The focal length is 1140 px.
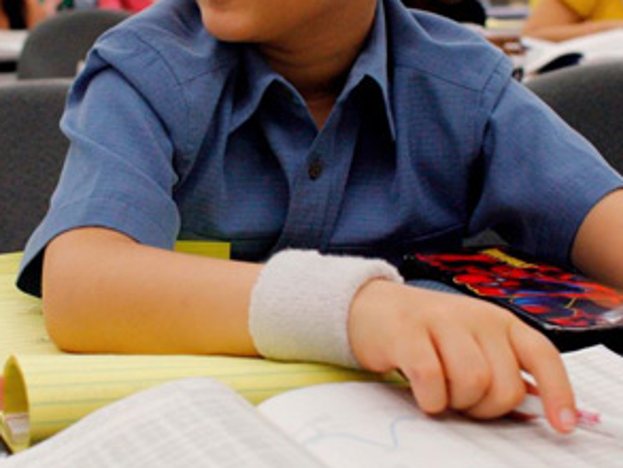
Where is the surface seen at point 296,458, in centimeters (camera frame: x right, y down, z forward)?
(-1, 10, 49)

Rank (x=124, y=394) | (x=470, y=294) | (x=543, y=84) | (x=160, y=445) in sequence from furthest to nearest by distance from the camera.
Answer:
(x=543, y=84) > (x=470, y=294) > (x=124, y=394) > (x=160, y=445)

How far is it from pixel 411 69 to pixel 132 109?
0.85ft

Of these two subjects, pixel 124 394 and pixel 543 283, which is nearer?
pixel 124 394

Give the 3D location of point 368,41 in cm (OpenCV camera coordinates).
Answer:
(5, -17, 101)

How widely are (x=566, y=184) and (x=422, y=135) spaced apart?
135 millimetres

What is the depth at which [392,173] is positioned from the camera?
101 cm

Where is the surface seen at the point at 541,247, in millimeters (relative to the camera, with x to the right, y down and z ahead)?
(200, 12, 993)

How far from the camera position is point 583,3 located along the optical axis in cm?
355

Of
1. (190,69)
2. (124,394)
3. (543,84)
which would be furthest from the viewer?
(543,84)

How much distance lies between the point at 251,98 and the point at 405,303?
37cm

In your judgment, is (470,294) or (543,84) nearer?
(470,294)

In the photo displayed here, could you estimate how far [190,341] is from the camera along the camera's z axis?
74 cm

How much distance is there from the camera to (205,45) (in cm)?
97

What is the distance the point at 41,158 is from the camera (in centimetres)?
133

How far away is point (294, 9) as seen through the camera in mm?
918

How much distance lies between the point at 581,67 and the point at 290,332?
0.85 m

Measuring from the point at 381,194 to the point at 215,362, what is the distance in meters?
0.36

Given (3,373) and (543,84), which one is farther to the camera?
(543,84)

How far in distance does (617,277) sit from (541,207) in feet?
0.31

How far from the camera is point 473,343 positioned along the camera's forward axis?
0.60 m

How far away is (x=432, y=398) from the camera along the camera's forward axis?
591 mm

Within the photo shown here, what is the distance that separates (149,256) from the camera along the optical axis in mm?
786
